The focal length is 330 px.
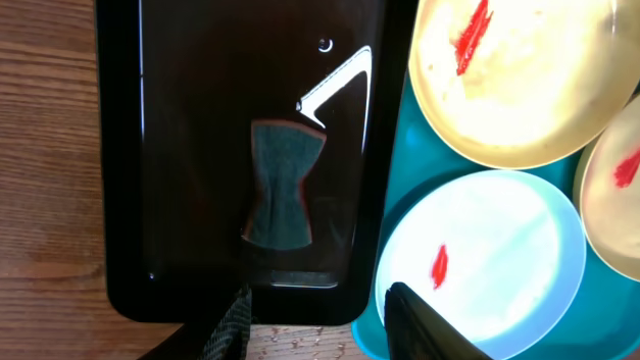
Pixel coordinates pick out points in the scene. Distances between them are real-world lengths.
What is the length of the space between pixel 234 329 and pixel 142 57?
0.219 metres

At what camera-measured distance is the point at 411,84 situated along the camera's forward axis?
0.250m

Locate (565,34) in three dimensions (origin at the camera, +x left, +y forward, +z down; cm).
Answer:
(-18.9, 25.3, -11.2)

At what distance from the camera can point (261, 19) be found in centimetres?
23.2

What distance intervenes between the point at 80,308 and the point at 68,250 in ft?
0.171

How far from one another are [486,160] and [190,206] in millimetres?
236

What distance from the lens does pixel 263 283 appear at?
0.281m

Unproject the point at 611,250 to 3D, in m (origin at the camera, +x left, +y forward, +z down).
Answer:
(-0.267, 0.301, 0.065)

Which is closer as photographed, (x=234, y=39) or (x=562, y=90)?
(x=234, y=39)

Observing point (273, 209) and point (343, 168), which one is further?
point (343, 168)

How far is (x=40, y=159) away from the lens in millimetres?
240

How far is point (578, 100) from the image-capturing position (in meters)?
0.265

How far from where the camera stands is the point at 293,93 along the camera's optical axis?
24.6 cm

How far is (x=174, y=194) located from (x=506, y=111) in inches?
10.63

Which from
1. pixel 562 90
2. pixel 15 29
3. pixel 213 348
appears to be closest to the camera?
pixel 213 348

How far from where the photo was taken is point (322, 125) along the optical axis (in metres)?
0.254

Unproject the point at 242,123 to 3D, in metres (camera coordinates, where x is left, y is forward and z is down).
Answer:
(0.058, 0.247, -0.042)

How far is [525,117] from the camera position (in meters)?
0.267

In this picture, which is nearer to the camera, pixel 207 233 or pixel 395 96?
pixel 395 96

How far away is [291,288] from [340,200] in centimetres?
8.8

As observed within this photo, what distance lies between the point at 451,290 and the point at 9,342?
0.376 metres

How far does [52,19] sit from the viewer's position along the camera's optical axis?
220 millimetres

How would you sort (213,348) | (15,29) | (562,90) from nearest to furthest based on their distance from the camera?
(213,348) < (15,29) < (562,90)
